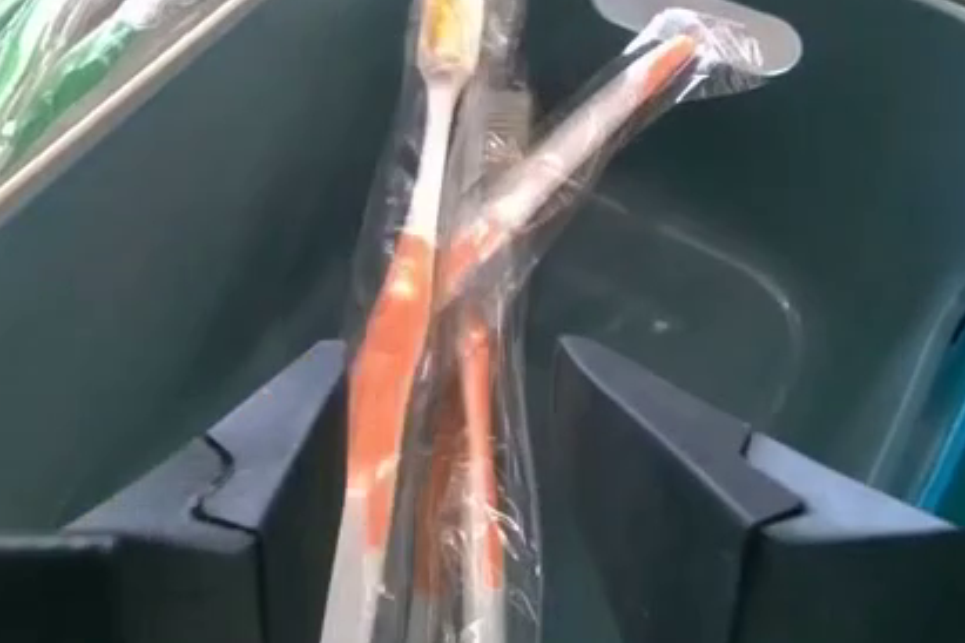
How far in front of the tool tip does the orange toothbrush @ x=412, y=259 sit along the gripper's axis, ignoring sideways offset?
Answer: 1.9 in.
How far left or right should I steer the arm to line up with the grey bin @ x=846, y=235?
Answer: Right: 3.3 in.
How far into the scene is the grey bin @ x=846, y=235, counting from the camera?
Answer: 6.3 in.
